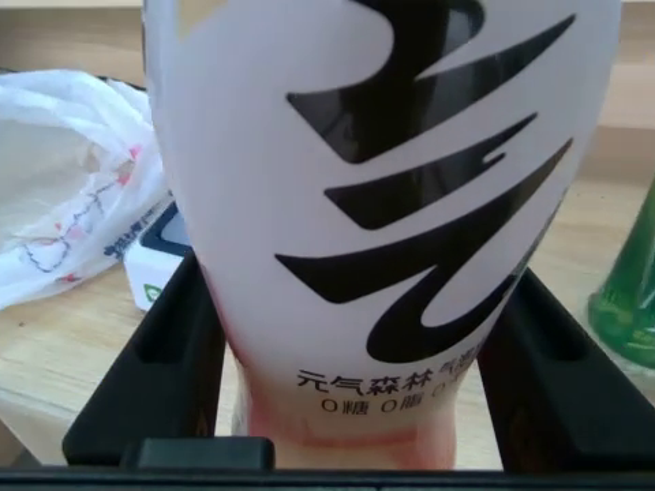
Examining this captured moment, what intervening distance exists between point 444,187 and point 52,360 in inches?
14.06

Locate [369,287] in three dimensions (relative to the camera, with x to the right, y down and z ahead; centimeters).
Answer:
(0.6, 0.6, 6.8)

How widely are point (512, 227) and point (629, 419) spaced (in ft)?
0.115

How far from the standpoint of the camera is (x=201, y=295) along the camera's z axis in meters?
0.096

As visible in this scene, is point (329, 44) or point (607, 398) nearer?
point (329, 44)

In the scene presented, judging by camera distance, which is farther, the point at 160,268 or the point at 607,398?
the point at 160,268

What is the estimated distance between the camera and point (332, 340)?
74 millimetres

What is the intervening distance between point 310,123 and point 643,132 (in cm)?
61.7

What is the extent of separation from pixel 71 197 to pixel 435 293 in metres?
0.536

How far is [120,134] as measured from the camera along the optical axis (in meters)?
0.506

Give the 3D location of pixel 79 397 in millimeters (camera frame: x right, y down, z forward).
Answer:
(-170, 104, 301)

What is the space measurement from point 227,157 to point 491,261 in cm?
4.3

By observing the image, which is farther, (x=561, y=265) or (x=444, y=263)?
(x=561, y=265)

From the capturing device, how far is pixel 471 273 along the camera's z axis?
0.070 metres

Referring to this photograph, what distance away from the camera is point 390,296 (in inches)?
2.72

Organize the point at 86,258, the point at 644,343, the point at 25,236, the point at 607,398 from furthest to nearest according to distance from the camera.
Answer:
the point at 25,236 > the point at 86,258 > the point at 644,343 > the point at 607,398

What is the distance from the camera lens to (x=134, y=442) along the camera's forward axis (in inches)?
2.51

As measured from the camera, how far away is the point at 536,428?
0.078 metres

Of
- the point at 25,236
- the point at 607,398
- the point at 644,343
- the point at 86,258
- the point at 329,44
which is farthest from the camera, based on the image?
the point at 25,236

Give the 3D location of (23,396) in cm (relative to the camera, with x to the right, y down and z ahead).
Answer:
(-21.1, 10.5, 30.4)

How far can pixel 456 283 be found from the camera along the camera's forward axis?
71mm

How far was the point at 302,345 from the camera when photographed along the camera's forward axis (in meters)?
0.076

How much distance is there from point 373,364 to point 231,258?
3.0cm
